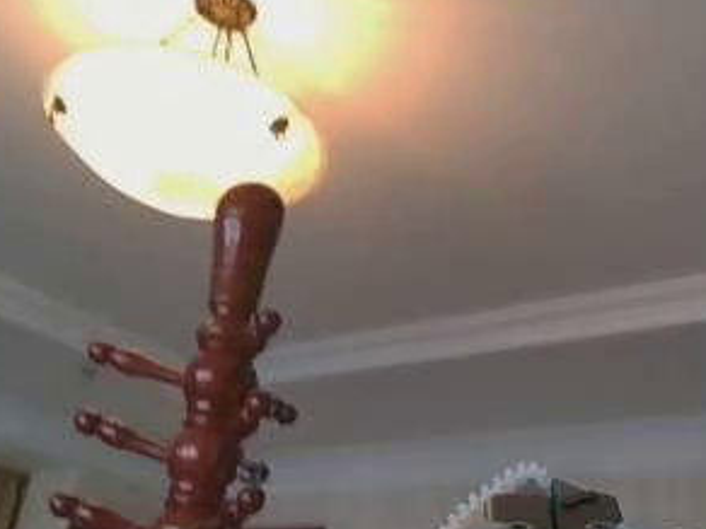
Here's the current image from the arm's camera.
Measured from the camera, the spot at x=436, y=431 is 454.3 centimeters away.
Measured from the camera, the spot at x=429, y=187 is 281.1 centimeters away.
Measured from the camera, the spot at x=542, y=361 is 354.5 centimeters away.
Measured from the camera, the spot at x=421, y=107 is 246.9 centimeters away.
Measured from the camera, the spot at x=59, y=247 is 358.4 centimeters away.
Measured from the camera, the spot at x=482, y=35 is 217.7 centimeters away.
